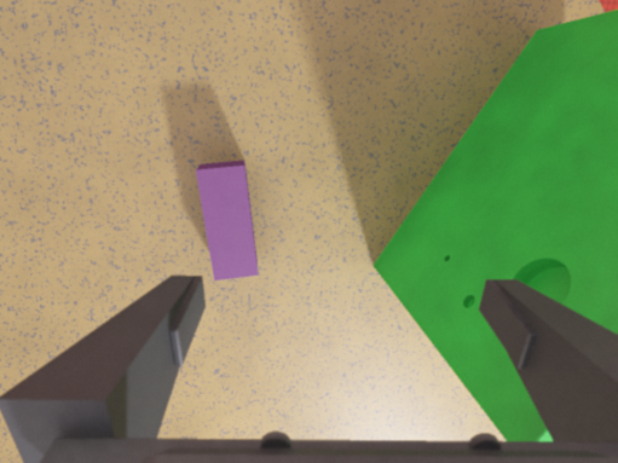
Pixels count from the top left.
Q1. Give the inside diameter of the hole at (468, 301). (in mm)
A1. 7 millimeters

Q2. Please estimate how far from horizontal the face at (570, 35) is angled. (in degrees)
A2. 90 degrees

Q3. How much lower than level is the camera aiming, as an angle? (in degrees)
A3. 70 degrees

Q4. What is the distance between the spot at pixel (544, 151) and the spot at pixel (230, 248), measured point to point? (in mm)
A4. 189 millimeters

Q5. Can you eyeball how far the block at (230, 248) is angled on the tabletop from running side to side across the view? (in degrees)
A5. 86 degrees

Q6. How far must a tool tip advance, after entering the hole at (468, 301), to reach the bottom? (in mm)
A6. 4 millimeters

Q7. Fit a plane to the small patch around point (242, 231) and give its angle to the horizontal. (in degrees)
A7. 0 degrees

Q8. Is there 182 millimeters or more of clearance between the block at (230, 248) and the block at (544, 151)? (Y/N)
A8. N

